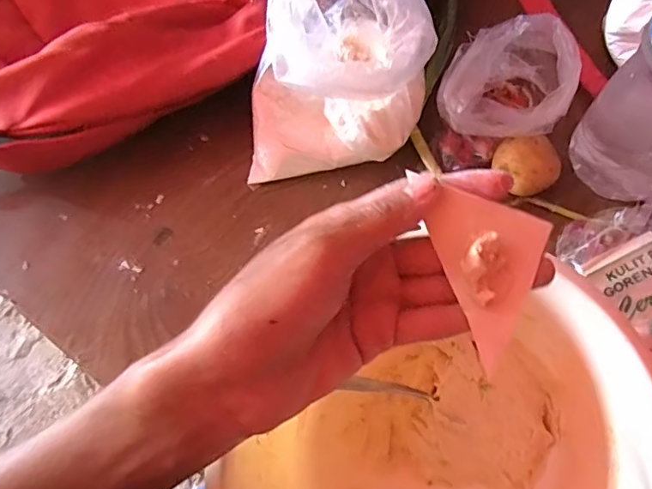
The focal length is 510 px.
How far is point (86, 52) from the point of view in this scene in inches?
15.36

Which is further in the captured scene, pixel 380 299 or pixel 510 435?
pixel 510 435

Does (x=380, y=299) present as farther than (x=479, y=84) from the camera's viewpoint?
No

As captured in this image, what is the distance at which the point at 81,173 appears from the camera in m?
0.45

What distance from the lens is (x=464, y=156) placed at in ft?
1.40

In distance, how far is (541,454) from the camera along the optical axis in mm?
349

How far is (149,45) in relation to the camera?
1.332 ft

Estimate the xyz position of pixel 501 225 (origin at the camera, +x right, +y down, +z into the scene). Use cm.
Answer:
(7.7, -0.8, 21.8)

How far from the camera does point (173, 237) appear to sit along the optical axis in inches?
16.96

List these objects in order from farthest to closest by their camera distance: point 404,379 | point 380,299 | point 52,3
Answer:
1. point 52,3
2. point 404,379
3. point 380,299

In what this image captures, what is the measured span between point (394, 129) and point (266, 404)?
24.2cm

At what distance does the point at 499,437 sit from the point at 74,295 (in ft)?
1.08

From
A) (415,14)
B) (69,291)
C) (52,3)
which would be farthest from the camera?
(52,3)

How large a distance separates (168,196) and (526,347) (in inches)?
11.98

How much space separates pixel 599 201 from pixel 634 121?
0.276 ft

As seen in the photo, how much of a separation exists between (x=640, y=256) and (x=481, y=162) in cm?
13.6

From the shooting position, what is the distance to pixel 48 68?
1.270 feet

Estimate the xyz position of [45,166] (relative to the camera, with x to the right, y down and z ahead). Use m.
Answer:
(-0.221, -0.063, 0.425)

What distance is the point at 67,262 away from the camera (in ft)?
1.39

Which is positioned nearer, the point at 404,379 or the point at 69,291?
the point at 404,379

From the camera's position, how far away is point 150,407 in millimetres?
209

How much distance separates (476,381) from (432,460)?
2.29 inches

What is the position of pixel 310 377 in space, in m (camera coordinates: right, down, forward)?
(-0.006, 0.055, 0.220)
